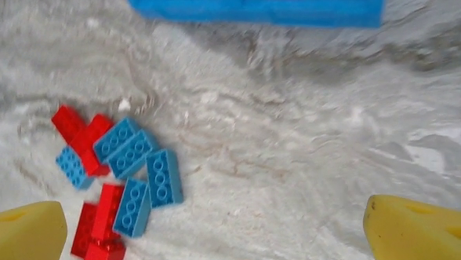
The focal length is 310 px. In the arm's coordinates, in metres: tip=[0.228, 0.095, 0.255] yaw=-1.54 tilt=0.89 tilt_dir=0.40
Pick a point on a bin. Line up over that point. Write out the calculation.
Bin: at (249, 9)
Spot straight below the gripper: (315, 211)
Offset right in the picture: about -0.036 m
Offset up in the picture: about 0.209 m
Picture right, in the arm's axes = (cos(yaw), sin(yaw)) = (cos(-1.54), sin(-1.54)) = (0.031, -1.000)
Picture up, in the arm's axes = (-sin(yaw), cos(yaw)) = (1.000, 0.031)
Move = offset right * picture right + offset up * picture up = -0.036 * (0.031, -1.000) + 0.209 * (1.000, 0.031) = (0.208, 0.042) m
Goal = tip + move = (0.228, 0.095) + (0.208, 0.042) = (0.436, 0.137) m
Distance to move = sqrt(0.208^2 + 0.042^2) = 0.212 m
Lined up before the move (within 0.02 m)? 0.212 >= 0.02, so no
